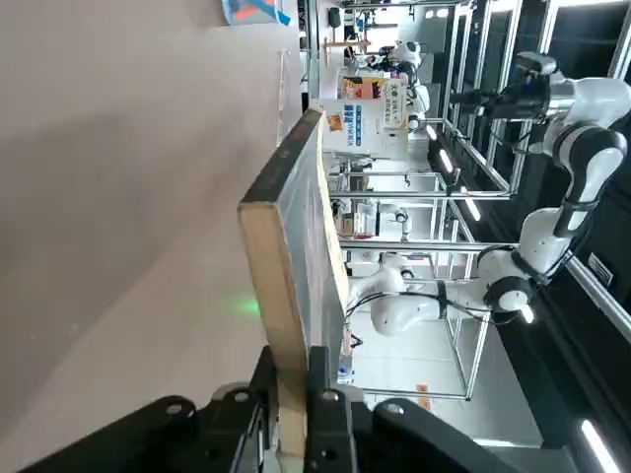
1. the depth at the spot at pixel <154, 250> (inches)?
It's roughly 19.2 in from the lens.
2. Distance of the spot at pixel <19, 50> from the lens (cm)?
It's roughly 29.0 cm from the lens.
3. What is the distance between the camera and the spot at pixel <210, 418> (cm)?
10.0 cm, roughly.
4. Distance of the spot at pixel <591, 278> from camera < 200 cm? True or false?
true
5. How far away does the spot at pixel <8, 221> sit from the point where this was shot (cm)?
28.6 cm, roughly.
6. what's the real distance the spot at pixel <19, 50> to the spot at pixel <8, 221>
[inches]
Roughly 5.1 in.
